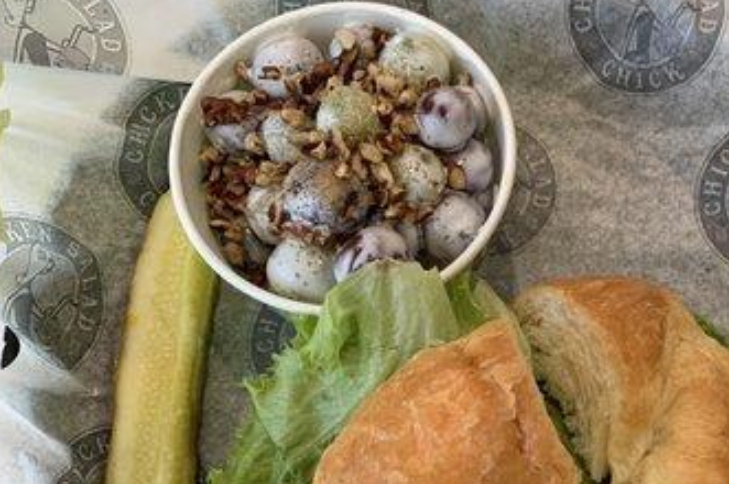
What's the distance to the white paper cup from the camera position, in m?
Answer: 0.491
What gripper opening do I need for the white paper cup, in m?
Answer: 0.096
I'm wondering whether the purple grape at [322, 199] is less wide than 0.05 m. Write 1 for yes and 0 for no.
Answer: 1
